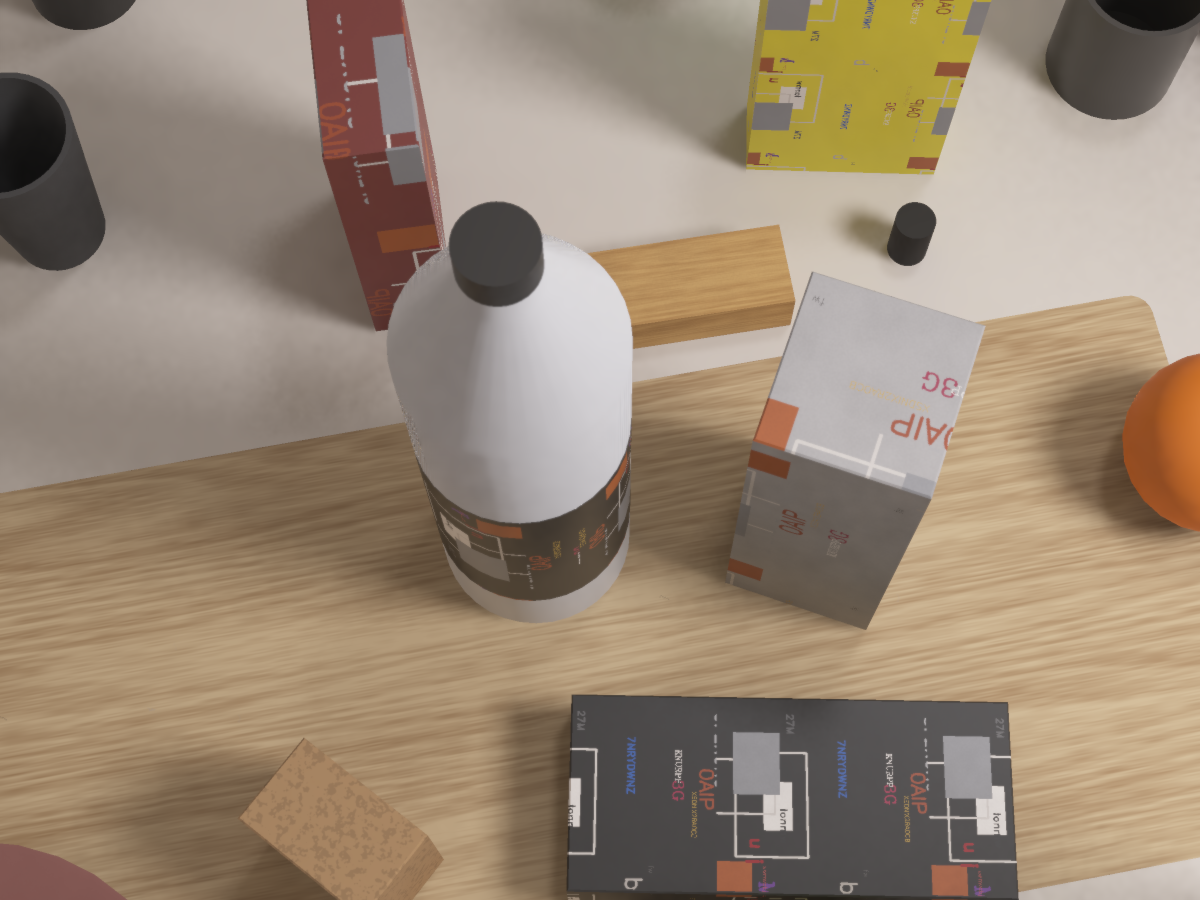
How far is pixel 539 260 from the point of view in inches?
23.35

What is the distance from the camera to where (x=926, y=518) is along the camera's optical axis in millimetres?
887

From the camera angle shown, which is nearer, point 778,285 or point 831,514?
point 831,514

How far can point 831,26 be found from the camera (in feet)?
2.70

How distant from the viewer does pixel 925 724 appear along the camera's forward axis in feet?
2.68

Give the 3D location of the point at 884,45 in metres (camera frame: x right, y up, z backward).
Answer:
(0.127, 0.181, -0.837)

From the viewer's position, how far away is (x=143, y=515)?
0.89m

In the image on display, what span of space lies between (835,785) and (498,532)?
0.19m

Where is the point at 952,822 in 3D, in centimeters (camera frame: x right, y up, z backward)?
(15.1, -16.0, -80.2)

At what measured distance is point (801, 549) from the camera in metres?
0.79

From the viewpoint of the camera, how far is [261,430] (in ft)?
2.97

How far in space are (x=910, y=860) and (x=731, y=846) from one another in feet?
0.25

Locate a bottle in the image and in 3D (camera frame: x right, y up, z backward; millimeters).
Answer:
(519, 412), at (-28, 13, -640)

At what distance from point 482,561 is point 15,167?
328 mm

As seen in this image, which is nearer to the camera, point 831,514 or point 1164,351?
point 831,514

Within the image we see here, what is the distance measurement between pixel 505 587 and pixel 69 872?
0.23 m

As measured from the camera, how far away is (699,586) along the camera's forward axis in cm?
87.7
